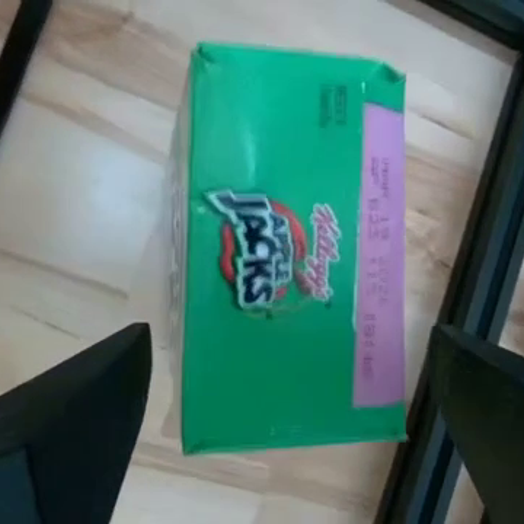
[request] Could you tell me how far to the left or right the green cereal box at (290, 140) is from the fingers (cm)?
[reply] left: 0.4 centimetres
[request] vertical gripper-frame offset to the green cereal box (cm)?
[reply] up: 4.8 centimetres
